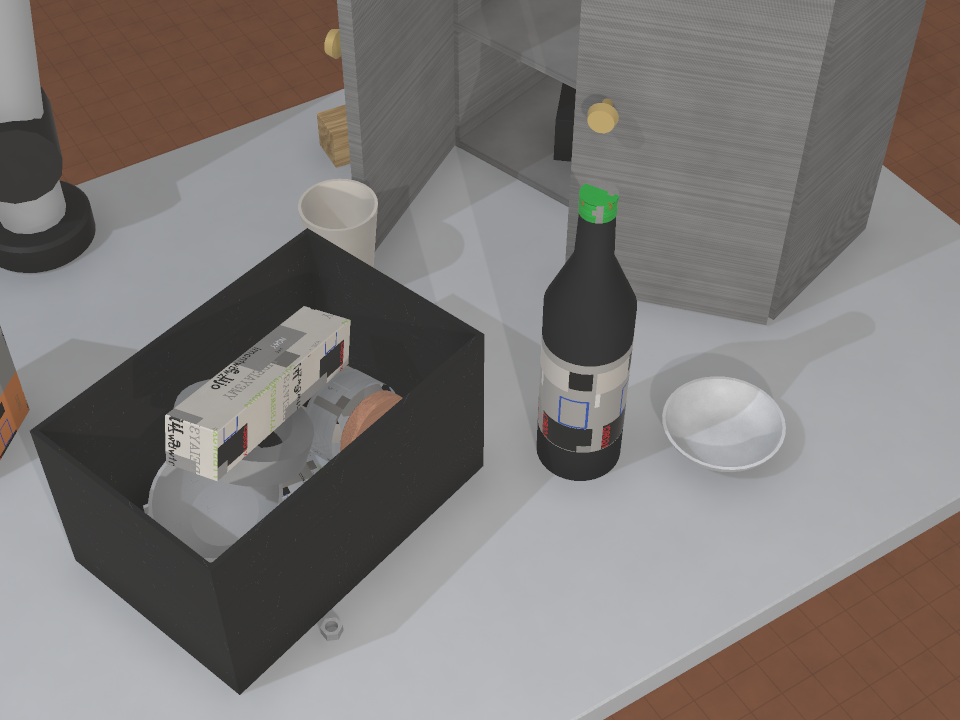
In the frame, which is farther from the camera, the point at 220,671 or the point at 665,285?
the point at 665,285

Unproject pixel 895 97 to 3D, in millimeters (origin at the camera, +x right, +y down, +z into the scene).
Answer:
(396, -250, 1363)

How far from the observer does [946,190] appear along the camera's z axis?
2.825m

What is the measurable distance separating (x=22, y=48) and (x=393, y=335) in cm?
43.3

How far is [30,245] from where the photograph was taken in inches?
56.18

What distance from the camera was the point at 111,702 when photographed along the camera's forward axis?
1.120m

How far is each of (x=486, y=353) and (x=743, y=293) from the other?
25.4 centimetres

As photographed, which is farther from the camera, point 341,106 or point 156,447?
point 341,106

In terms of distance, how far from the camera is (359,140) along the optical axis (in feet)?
4.436

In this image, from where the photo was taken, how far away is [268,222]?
1504 millimetres

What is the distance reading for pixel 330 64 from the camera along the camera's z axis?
10.197 feet

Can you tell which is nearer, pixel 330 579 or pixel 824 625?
pixel 330 579

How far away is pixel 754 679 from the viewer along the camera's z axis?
208.1 cm

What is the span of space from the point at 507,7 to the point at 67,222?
502 millimetres

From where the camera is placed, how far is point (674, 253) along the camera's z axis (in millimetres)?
1364

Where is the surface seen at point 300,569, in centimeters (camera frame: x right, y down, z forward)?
(-13.8, 16.2, 110.3)

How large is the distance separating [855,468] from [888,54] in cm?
37.4
